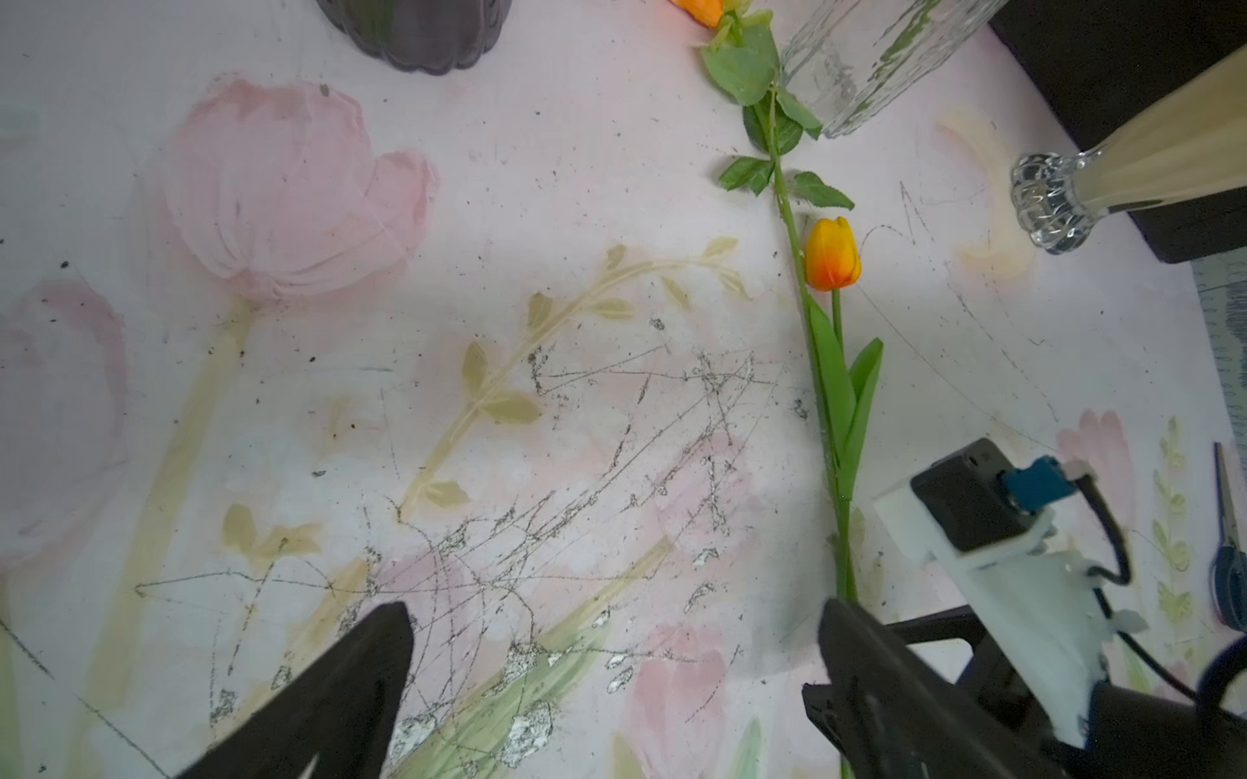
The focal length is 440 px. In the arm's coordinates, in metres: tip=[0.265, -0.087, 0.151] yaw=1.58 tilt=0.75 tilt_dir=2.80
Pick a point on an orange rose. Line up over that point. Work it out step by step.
Orange rose: pixel (833, 263)
Going straight down, the gripper lands at: (532, 548)
Gap right in the picture ≈ 0.178 m
Gap up in the picture ≈ 0.157 m
Picture right, in the arm's axes = (cos(yaw), sin(yaw)) = (cos(1.58), sin(1.58)) = (-0.009, 1.000)
Picture up, in the arm's axes = (-sin(yaw), cos(yaw)) = (-1.000, -0.009)
Move = gap right × picture right + gap up × picture up = 0.178 × (-0.009, 1.000) + 0.157 × (-1.000, -0.009) = (-0.159, 0.177) m
Target = tip + move = (0.265, -0.087) + (-0.159, 0.177) = (0.106, 0.090) m
Length of the move = √((-0.159)² + 0.177²) = 0.238 m
Lined up to begin with (within 0.02 m)? 0.238 ≥ 0.02, so no
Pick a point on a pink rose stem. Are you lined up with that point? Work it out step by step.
Pink rose stem: pixel (110, 672)
Going straight down, the gripper lands at: (532, 548)
Gap right in the picture ≈ -0.156 m
Gap up in the picture ≈ -0.036 m
Picture right, in the arm's axes = (cos(yaw), sin(yaw)) = (cos(1.58), sin(1.58)) = (-0.009, 1.000)
Picture up, in the arm's axes = (-sin(yaw), cos(yaw)) = (-1.000, -0.009)
Move = gap right × picture right + gap up × picture up = -0.156 × (-0.009, 1.000) + (-0.036) × (-1.000, -0.009) = (0.037, -0.156) m
Target = tip + move = (0.265, -0.087) + (0.037, -0.156) = (0.302, -0.243) m
Length of the move = √(0.037² + (-0.156)²) = 0.160 m
Lined up (within 0.02 m)? 0.160 ≥ 0.02, so no
